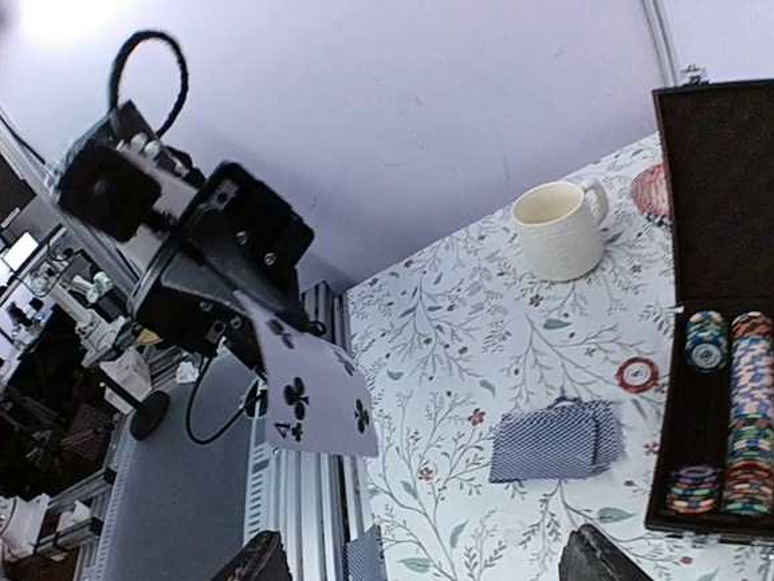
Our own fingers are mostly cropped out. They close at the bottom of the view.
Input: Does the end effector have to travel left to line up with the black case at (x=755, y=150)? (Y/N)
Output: N
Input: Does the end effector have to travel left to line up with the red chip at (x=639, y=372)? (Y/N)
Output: N
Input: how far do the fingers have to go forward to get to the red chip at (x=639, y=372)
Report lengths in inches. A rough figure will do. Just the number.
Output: 11
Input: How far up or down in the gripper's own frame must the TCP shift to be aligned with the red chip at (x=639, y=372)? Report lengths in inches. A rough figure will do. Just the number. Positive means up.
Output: -5
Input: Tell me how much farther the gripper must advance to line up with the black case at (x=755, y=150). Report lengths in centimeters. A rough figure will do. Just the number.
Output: 28
